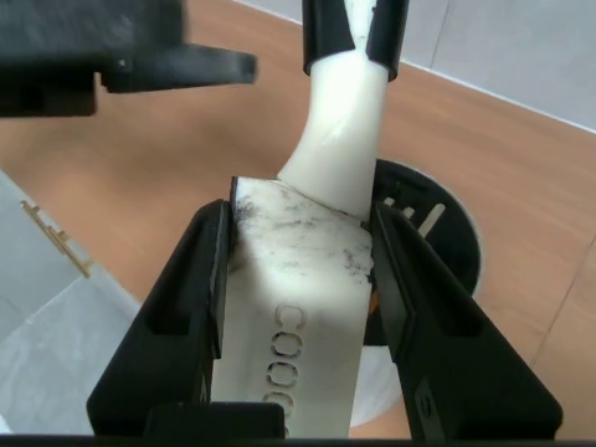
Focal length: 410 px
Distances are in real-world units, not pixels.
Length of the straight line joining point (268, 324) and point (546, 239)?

Close to 20.5 inches.

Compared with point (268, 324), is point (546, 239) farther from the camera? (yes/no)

Yes.

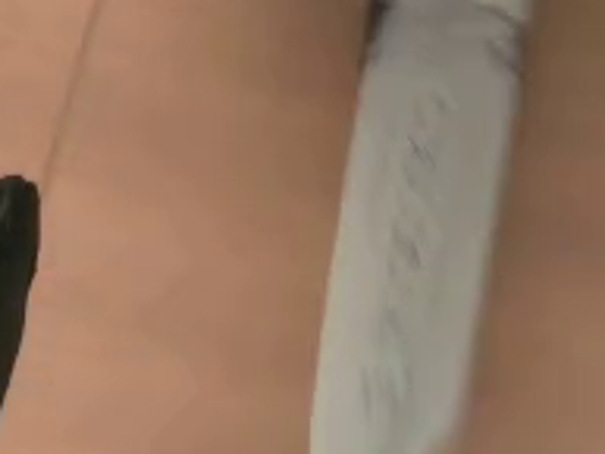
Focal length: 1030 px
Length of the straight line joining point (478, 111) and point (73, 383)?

Close to 6.0 inches.

